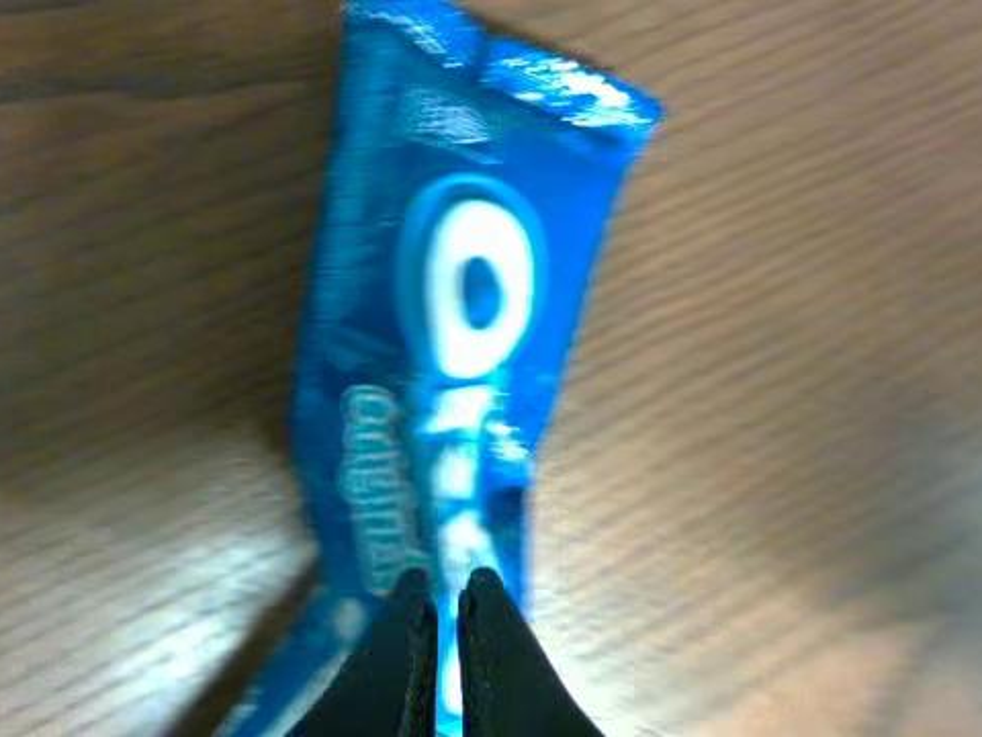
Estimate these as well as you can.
Give the along-axis distance from the fingertip plane to the blue packet near 489,136. (in centimeters)

4.4 centimeters

To line the hand up with the blue packet near 489,136, how far left or right, and how far up or down (centimeters)?

right by 0.9 centimeters, up by 5.9 centimeters

